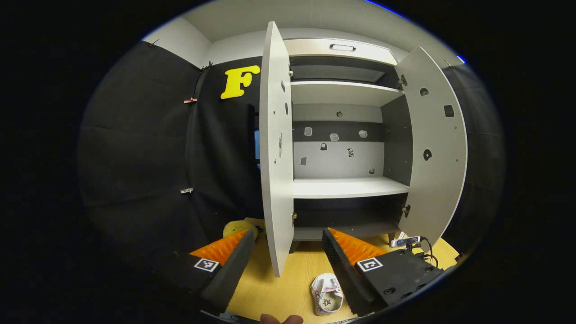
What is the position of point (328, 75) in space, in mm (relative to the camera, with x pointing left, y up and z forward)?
(-216, 529, 600)

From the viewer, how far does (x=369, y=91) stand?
1.449ft

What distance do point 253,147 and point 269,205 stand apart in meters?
0.706

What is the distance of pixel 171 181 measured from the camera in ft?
2.182

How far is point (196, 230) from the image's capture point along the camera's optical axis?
81.1 centimetres

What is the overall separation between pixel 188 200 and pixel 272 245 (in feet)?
2.827

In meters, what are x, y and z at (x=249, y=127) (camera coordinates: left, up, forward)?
(0.246, 0.263, 0.866)

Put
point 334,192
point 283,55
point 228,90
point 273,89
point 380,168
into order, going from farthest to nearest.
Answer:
point 228,90 → point 380,168 → point 334,192 → point 283,55 → point 273,89

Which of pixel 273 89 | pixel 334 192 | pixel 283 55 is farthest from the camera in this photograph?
pixel 334 192

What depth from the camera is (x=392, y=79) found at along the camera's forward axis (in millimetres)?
407

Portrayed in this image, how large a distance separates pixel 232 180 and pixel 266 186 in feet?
2.529

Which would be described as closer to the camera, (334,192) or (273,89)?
(273,89)

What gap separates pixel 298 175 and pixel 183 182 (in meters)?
0.758

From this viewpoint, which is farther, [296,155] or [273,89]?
[296,155]

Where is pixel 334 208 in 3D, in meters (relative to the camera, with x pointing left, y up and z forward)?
(-0.251, -0.273, 0.715)

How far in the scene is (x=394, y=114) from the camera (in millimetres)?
496

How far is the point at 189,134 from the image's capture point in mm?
807

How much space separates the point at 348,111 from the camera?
0.672m

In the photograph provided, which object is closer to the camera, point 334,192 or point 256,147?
point 334,192

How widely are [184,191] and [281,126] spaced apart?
873 millimetres

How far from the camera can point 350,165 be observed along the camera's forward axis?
28.02 inches

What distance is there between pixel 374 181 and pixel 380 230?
261 millimetres

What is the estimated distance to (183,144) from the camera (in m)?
0.781
